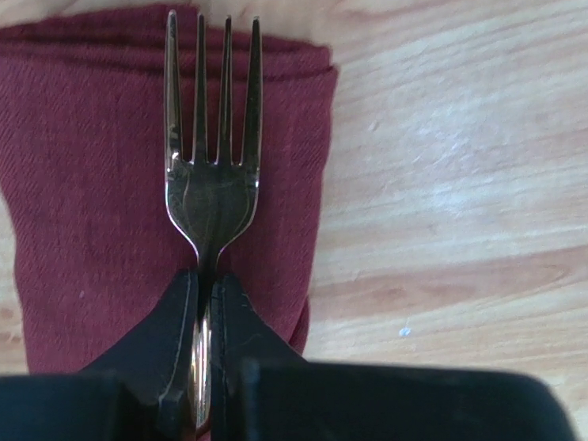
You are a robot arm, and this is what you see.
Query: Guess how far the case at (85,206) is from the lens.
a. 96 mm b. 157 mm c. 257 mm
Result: b
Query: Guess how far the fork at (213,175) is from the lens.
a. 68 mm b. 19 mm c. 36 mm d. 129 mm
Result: d
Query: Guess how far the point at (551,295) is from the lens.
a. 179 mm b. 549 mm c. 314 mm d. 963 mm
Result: a
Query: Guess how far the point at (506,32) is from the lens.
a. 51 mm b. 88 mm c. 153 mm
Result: c
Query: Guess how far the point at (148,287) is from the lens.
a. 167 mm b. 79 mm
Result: a
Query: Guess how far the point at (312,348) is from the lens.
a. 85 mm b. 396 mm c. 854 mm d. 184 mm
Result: d
